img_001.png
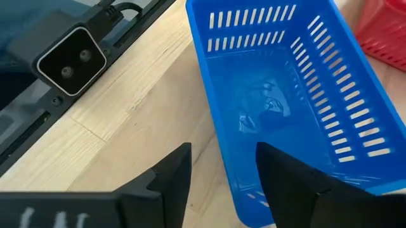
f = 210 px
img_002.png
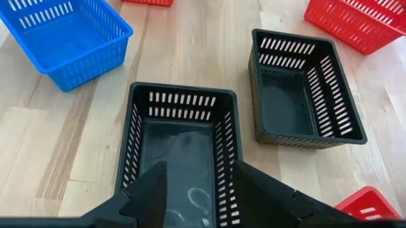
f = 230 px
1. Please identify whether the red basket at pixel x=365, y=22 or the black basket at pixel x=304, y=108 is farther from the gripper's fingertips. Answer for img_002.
the red basket
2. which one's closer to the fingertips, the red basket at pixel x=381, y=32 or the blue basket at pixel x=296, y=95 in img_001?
the blue basket
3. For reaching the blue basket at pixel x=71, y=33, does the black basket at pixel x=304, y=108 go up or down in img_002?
up
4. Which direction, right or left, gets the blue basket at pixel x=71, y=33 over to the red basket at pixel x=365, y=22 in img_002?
right
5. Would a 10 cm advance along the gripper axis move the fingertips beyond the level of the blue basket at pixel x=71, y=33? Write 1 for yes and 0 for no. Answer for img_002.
0
